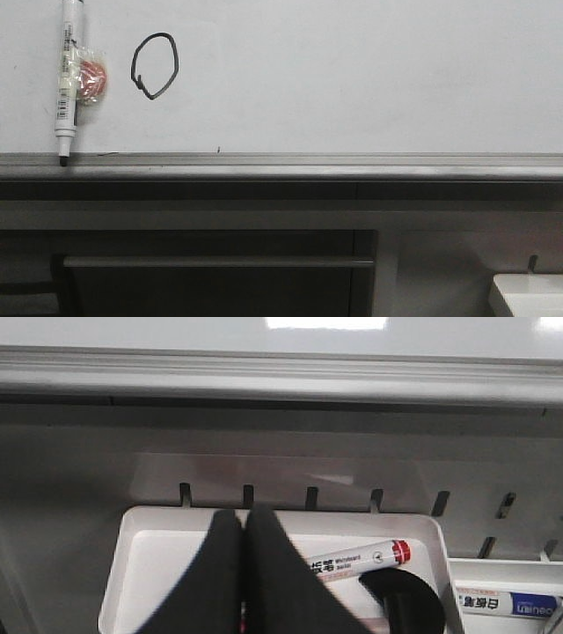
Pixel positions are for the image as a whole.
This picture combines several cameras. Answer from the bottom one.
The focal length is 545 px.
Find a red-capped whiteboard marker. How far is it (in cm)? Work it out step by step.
Location: (359, 560)
Edge pixels: (357, 547), (362, 573)
Span in pixels = sqrt((362 - 357)**2 + (573 - 547)**2) = 26 px
Real span ~ 1.6 cm
Depth = focal length * real span / span in pixels = 545 * 1.6 / 26 = 33.5 cm
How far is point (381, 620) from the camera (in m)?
0.323
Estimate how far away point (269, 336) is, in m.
0.245
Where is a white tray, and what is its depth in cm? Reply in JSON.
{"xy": [146, 569], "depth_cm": 34.9}
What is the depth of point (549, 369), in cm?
24.2
